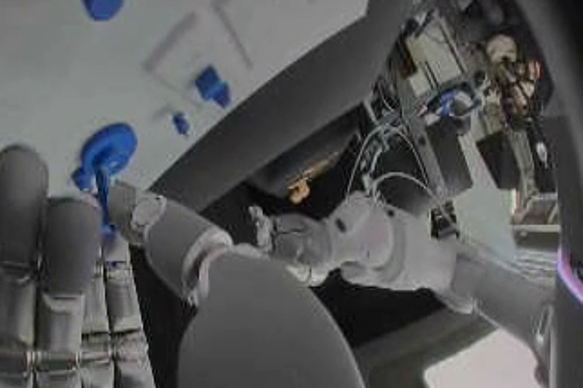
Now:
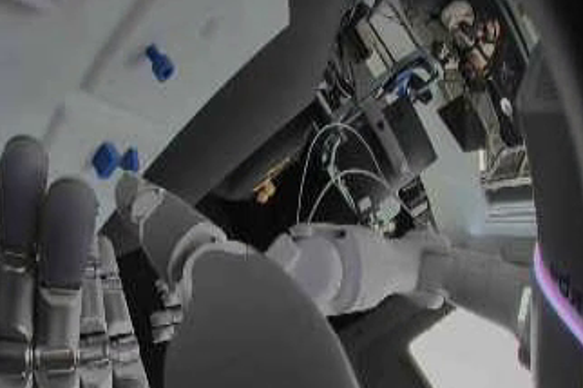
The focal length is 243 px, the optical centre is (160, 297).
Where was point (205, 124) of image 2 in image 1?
[280, 88]
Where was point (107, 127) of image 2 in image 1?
[216, 53]
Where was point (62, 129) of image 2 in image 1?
[185, 35]
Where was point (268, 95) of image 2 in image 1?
[333, 79]
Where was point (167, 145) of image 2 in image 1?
[246, 98]
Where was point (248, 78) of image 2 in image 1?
[324, 55]
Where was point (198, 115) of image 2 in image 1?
[278, 76]
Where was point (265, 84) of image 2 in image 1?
[334, 66]
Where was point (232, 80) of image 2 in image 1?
[312, 52]
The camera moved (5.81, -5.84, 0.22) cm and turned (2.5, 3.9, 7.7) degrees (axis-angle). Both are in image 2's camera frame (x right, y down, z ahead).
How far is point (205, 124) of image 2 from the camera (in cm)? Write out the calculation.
Same point in image 1: (280, 88)
Lens distortion: too large to triangulate
Depth ≈ 28.8 cm
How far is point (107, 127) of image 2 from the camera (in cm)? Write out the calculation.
Same point in image 1: (216, 53)
Lens distortion: too large to triangulate
Depth ≈ 17.9 cm
